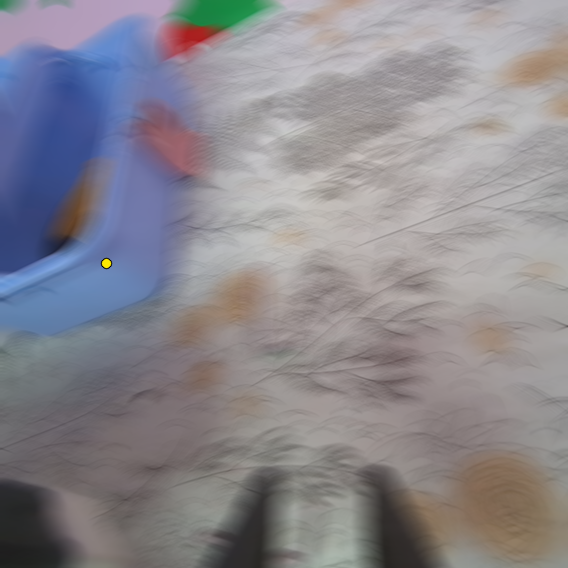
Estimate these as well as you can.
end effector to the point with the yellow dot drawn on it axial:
14.0 cm
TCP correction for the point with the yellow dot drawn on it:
left by 13.4 cm, up by 0.7 cm
